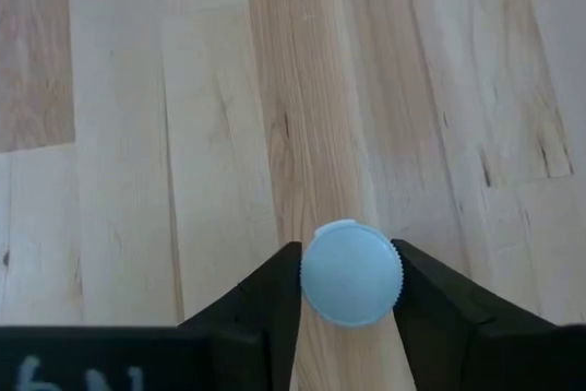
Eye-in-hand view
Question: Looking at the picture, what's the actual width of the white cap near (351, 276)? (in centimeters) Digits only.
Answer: 2.6

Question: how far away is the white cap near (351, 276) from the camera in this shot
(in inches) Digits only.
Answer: 3.5

